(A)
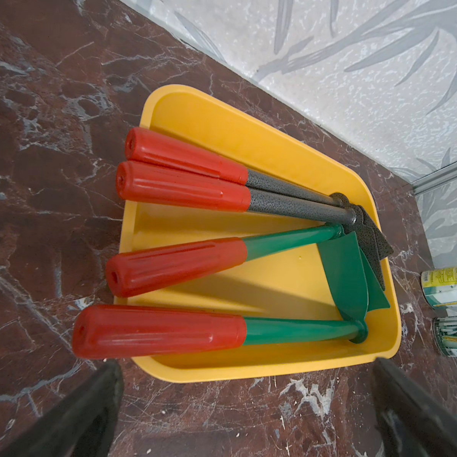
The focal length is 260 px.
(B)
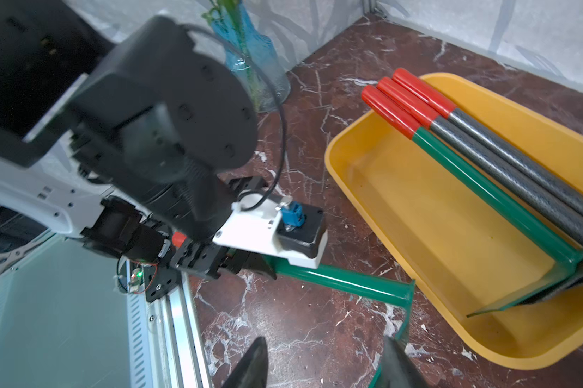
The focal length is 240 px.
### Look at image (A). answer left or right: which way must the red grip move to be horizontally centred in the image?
right

